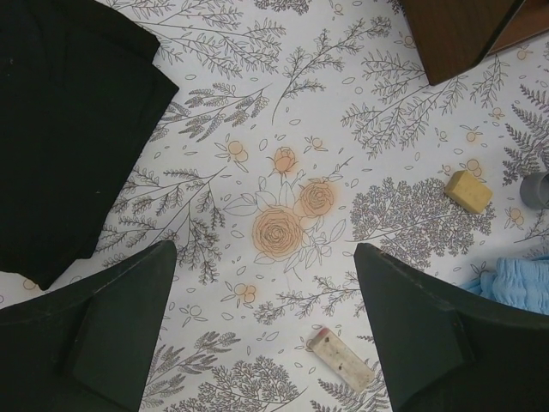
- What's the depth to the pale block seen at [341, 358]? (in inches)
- 10.1 inches.
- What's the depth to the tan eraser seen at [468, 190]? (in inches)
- 10.7 inches.
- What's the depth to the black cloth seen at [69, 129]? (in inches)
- 8.7 inches.
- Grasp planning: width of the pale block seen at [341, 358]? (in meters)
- 0.020 meters.
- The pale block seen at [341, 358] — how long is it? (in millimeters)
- 57 millimeters.
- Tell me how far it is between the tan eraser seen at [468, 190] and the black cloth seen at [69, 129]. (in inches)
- 11.9 inches.
